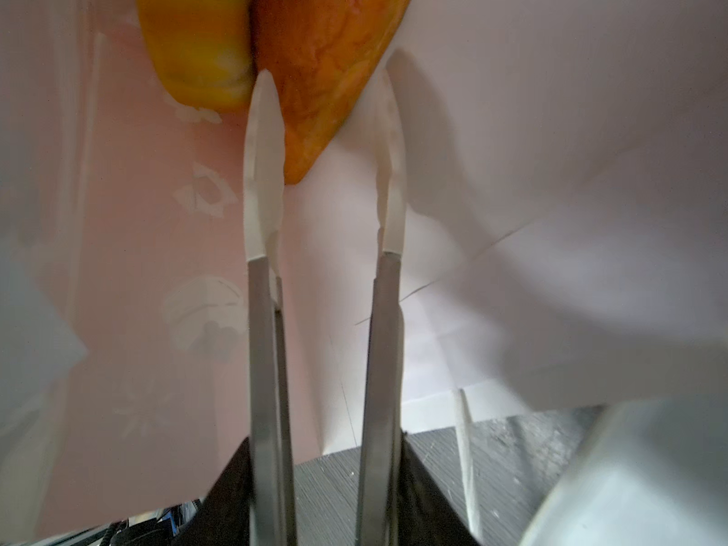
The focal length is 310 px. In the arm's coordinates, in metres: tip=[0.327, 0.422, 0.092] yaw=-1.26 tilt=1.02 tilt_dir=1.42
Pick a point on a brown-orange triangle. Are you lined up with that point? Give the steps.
Brown-orange triangle: pixel (319, 47)
Going straight down, the gripper lands at: (452, 392)
Offset right in the picture: about -0.033 m
Offset up in the picture: about 0.136 m
Picture right, in the arm's axes = (cos(yaw), sin(yaw)) = (cos(-1.26), sin(-1.26)) = (0.306, -0.952)
Picture up, in the arm's axes = (-sin(yaw), cos(yaw)) = (0.952, 0.306)
Move = offset right * picture right + offset up * picture up = -0.033 * (0.306, -0.952) + 0.136 * (0.952, 0.306) = (0.119, 0.073) m
New position = tip + move = (0.327, 0.422) + (0.119, 0.073) = (0.446, 0.495) m
Distance to move = sqrt(0.119^2 + 0.073^2) = 0.140 m
Lined up (within 0.02 m)? 0.140 >= 0.02, so no
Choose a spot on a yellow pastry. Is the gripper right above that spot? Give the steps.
Yellow pastry: pixel (196, 51)
Going straight down, the gripper lands at: (452, 392)
Offset right in the picture: about -0.070 m
Offset up in the picture: about 0.139 m
Picture right, in the arm's axes = (cos(yaw), sin(yaw)) = (cos(-1.26), sin(-1.26)) = (0.306, -0.952)
Picture up, in the arm's axes = (-sin(yaw), cos(yaw)) = (0.952, 0.306)
Move = offset right * picture right + offset up * picture up = -0.070 * (0.306, -0.952) + 0.139 * (0.952, 0.306) = (0.111, 0.109) m
New position = tip + move = (0.327, 0.422) + (0.111, 0.109) = (0.438, 0.531) m
Distance to move = sqrt(0.111^2 + 0.109^2) = 0.156 m
Lined up (within 0.02 m)? 0.156 >= 0.02, so no
